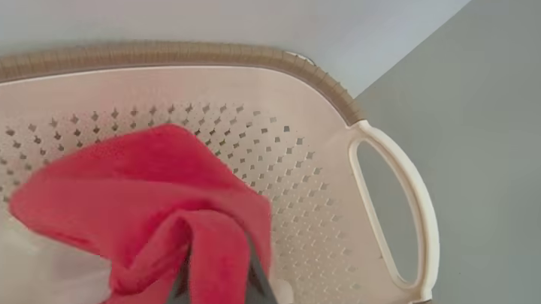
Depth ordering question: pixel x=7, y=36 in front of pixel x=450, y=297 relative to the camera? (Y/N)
Y
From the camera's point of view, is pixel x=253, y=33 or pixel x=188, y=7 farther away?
pixel x=253, y=33
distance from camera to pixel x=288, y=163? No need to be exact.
about 10 in
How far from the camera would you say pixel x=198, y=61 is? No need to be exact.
about 8 in
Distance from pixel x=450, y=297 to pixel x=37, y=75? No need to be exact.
about 18 in
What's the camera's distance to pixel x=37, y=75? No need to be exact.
about 7 in
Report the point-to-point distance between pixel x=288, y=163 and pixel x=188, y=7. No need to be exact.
about 5 in
